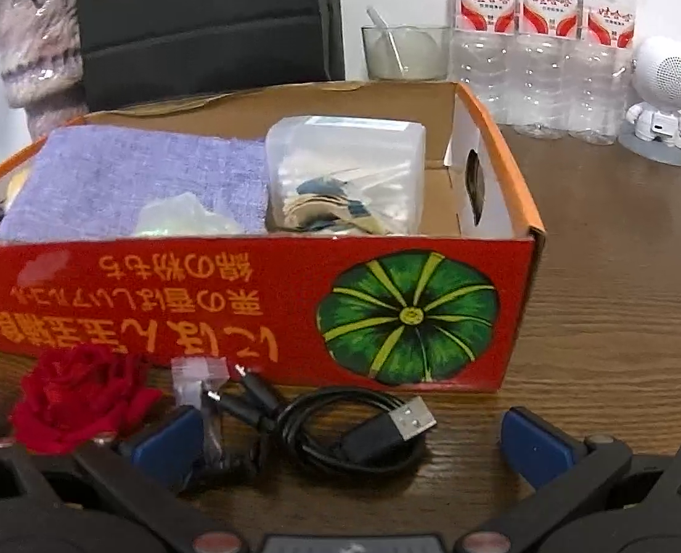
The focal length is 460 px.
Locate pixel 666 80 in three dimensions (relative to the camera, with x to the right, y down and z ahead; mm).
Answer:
(316, -199, 334)

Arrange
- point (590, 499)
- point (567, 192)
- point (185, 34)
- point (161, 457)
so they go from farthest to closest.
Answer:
point (185, 34) > point (567, 192) > point (161, 457) > point (590, 499)

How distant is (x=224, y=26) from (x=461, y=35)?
21.4cm

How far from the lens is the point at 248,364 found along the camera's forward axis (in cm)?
16.8

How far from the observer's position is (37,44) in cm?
35.9

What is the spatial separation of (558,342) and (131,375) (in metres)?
0.18

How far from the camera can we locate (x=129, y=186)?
224mm

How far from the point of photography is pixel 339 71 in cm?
40.8

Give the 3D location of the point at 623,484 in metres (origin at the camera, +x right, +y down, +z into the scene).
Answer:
(0.056, 0.040, 0.070)

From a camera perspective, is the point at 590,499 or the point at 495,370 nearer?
the point at 590,499

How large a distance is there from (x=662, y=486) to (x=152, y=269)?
152mm

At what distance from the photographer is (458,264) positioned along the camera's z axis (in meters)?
0.13

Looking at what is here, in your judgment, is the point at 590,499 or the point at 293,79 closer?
the point at 590,499

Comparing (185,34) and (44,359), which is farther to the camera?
(185,34)

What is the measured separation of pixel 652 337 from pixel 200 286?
0.20 metres

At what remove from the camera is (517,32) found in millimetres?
363

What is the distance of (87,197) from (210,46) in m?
0.22

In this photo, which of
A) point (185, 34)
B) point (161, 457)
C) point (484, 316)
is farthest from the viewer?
point (185, 34)

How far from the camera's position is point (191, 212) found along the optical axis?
0.19m

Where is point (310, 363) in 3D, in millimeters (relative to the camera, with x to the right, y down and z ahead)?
(-11, 31, 162)

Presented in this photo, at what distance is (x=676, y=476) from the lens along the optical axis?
0.202 feet

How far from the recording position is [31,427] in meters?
0.13

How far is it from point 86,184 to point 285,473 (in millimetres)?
176
